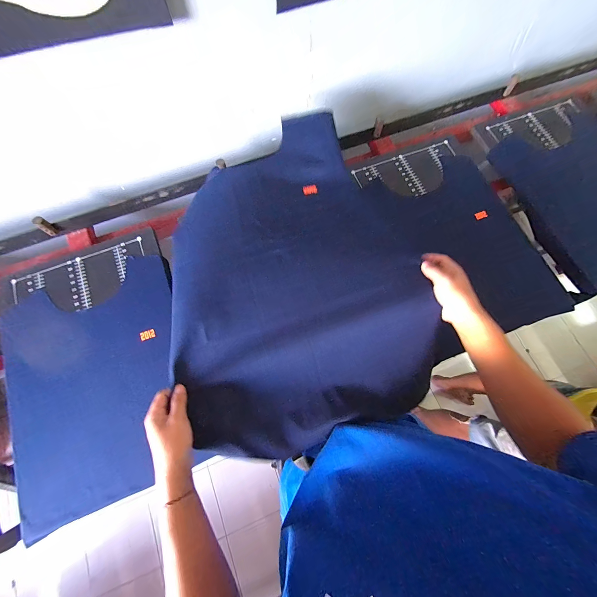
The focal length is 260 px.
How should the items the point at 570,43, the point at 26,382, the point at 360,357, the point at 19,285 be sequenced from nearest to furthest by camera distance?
the point at 360,357 < the point at 26,382 < the point at 19,285 < the point at 570,43

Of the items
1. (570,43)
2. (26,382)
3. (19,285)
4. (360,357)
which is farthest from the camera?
(570,43)

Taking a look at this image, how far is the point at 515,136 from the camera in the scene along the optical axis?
863 millimetres

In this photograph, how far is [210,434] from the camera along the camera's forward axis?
0.420 metres

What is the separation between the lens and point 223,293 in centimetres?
46.3

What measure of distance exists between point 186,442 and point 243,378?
11.8cm

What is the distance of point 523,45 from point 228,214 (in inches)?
44.70

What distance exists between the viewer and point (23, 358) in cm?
61.0

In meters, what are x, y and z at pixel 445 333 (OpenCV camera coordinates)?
(0.281, 0.067, 0.494)

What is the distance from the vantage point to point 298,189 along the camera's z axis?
0.633m

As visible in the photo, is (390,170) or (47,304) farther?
(390,170)

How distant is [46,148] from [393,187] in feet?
5.293

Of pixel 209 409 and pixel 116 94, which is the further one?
pixel 116 94

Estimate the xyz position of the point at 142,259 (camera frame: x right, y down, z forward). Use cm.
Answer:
(-41.3, -10.4, 68.7)

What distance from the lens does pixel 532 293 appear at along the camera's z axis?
0.751 meters

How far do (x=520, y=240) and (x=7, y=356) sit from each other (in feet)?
4.480

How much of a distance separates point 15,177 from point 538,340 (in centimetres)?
304.9

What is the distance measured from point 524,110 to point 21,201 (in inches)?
93.01

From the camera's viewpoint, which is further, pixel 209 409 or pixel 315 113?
pixel 315 113

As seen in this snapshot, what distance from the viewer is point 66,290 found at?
2.156ft

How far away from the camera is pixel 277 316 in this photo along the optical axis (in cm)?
47.5

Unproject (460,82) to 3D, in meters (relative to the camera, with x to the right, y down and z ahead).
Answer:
(0.581, -0.775, 0.928)

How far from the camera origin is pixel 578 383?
1.539m
